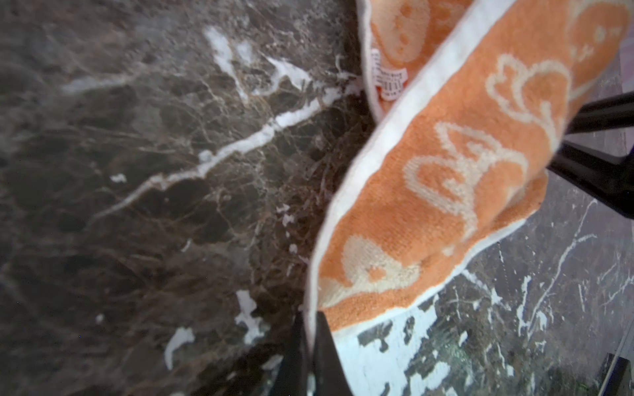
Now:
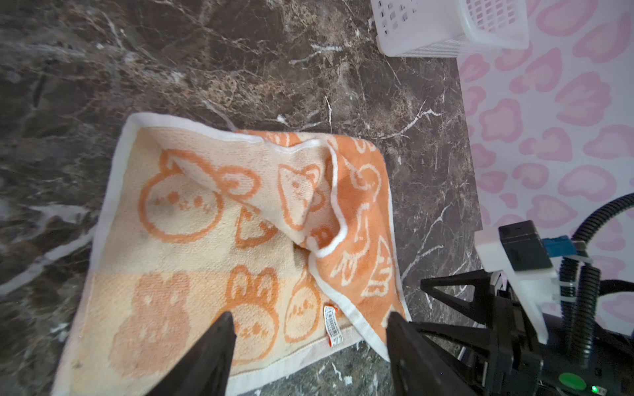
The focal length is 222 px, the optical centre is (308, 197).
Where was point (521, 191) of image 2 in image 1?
out of view
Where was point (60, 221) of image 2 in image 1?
[289, 83]
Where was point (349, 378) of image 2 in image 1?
[512, 367]
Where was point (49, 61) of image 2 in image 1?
out of view
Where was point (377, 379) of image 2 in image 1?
[536, 379]
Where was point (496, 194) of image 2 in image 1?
out of view
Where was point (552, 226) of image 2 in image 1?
out of view
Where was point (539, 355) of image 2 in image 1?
moved
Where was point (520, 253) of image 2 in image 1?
moved
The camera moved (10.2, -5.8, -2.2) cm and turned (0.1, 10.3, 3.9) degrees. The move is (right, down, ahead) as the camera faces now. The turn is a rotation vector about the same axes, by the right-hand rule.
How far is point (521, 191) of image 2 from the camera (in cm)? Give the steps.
Same point in image 1: out of view, so can't triangulate
Depth by eye: about 51.2 cm
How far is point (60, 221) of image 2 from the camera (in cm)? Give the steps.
Same point in image 1: (289, 83)
Lens distortion: small, but non-square pixels can throw off triangulation
Depth by eye: about 11.7 cm
